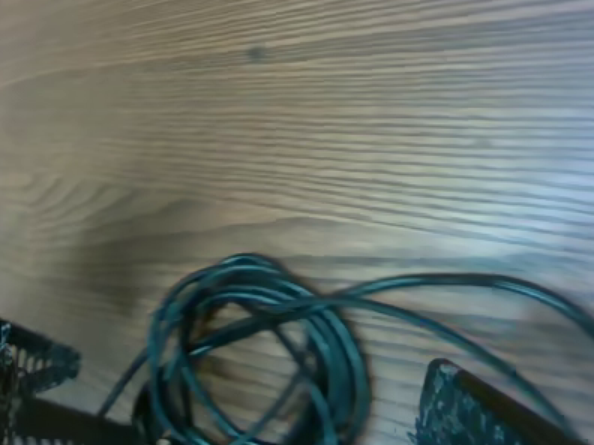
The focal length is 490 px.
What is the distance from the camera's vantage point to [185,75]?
304 millimetres

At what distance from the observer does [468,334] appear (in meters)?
0.207

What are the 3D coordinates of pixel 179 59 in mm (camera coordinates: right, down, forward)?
(-77, -107, 309)

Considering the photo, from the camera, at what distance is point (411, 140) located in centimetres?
22.7

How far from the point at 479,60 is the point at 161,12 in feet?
0.709

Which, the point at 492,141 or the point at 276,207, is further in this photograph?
the point at 276,207

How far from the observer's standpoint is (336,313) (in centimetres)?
23.3

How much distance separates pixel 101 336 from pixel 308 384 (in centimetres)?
16.1

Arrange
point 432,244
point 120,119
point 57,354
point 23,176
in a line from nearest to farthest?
1. point 432,244
2. point 57,354
3. point 120,119
4. point 23,176

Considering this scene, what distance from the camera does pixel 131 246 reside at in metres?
0.311

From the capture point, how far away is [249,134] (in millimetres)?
273

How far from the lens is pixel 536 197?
20.0 cm

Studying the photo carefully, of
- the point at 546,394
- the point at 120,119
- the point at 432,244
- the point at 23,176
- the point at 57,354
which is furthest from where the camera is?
the point at 23,176

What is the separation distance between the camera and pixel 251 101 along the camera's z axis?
27.5cm

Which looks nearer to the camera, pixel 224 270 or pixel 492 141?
pixel 492 141

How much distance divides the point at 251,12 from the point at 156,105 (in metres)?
0.087

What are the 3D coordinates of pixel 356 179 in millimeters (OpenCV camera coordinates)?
(27, -21, 238)

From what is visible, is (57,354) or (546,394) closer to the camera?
(546,394)

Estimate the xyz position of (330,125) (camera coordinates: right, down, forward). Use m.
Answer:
(0.016, -0.049, 0.248)

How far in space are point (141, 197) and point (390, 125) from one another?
0.168m

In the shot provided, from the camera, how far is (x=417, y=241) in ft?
0.722

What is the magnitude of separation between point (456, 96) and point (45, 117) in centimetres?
32.7
